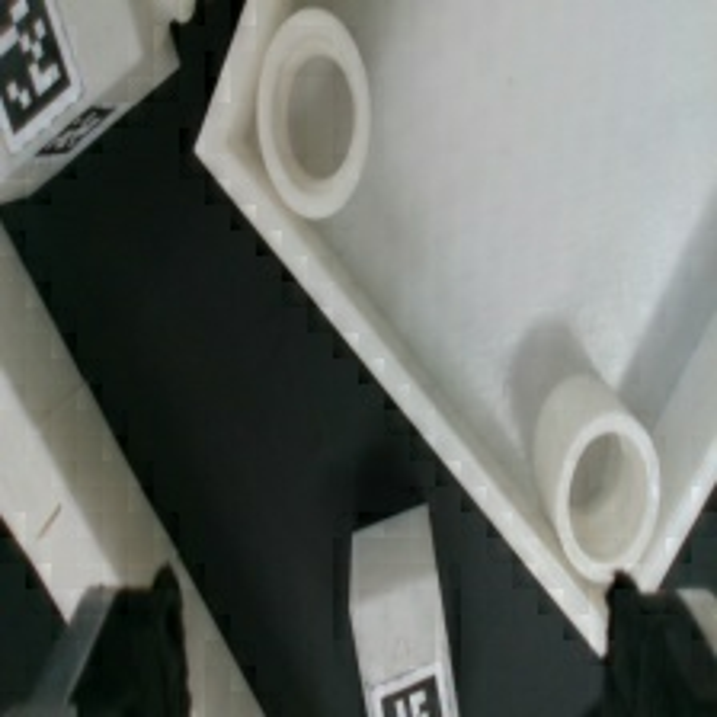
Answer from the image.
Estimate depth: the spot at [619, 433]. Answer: About 17.3 centimetres.
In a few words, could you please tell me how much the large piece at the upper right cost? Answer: I can't tell from the photo.
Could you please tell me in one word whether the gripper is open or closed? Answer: Open
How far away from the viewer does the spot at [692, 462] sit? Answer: About 16.4 centimetres.
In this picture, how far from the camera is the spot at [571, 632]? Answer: About 20.0 centimetres.
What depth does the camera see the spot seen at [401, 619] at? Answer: About 16.9 centimetres.
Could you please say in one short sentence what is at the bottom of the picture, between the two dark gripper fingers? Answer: It is a pale block with a black-and-white square marker on it.
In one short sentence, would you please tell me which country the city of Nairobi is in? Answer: Nairobi is in Kenya.
